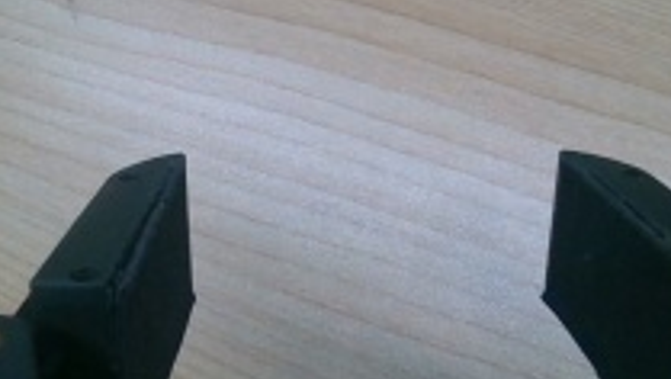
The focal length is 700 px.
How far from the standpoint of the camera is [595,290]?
3.53 inches

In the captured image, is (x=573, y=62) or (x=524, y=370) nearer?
(x=524, y=370)

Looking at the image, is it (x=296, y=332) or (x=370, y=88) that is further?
(x=370, y=88)

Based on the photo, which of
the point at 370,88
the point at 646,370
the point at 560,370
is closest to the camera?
the point at 646,370

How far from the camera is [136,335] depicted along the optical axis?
74 millimetres

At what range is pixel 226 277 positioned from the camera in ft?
0.454

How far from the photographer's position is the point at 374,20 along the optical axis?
0.171 m

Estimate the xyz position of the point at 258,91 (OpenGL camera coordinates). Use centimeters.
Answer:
(-1.8, 2.3, -16.0)

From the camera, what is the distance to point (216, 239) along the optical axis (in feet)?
0.467

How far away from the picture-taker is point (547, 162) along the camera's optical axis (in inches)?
5.94

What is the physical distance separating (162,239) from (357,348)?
59 mm

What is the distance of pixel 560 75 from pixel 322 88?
0.180ft

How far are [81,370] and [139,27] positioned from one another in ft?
0.392

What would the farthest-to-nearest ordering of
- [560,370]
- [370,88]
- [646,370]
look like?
[370,88] > [560,370] > [646,370]

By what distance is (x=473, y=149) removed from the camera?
0.152 meters

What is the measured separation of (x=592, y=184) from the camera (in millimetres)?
91

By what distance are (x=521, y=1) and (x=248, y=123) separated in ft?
0.247

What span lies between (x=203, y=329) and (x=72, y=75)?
0.072 m

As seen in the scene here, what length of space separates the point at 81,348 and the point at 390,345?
7.4 cm

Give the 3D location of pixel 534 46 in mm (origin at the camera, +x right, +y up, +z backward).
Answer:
(47, 34, -166)

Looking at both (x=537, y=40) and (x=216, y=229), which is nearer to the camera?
(x=216, y=229)

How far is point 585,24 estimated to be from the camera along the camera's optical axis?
0.555ft

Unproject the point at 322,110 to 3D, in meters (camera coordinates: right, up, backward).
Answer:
(-0.003, 0.018, -0.158)
